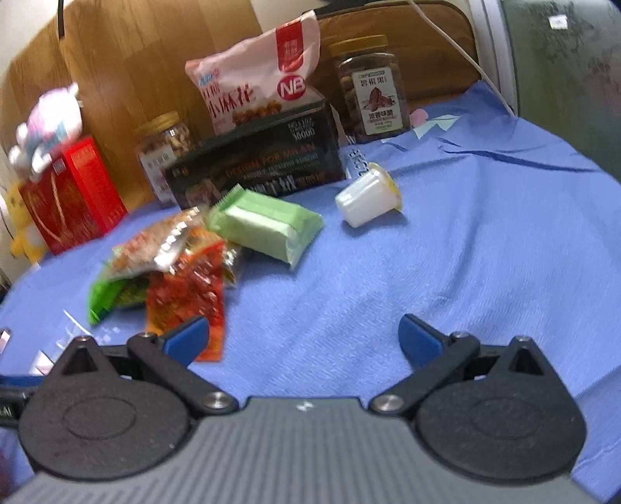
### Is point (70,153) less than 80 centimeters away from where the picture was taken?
yes

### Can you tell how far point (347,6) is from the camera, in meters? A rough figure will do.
From the lens, point (347,6) is about 0.36 meters away.

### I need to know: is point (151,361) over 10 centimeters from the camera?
no

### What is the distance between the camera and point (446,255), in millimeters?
Point (446,255) sits 171 millimeters from the camera.

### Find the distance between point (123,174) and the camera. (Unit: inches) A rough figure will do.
The distance from the camera to point (123,174) is 21 inches.

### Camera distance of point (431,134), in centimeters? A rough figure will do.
Looking through the camera, point (431,134) is about 35 centimeters away.

